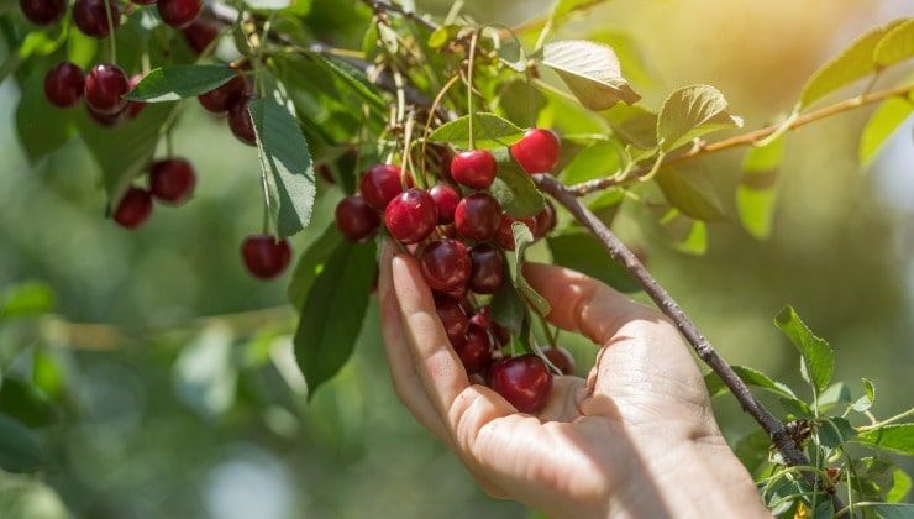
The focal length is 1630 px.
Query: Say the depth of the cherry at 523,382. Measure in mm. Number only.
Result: 548
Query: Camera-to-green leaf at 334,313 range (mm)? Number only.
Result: 618
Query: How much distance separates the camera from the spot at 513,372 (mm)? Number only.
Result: 549
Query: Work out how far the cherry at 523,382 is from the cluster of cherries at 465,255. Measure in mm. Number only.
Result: 48
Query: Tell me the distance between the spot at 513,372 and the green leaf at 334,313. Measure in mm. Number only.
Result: 97
